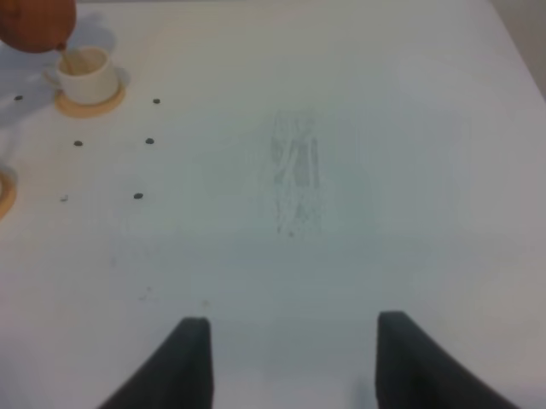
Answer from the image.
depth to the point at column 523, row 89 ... 548 mm
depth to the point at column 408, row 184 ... 465 mm
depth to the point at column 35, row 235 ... 438 mm
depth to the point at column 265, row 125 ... 521 mm
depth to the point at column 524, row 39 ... 607 mm
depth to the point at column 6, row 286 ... 406 mm
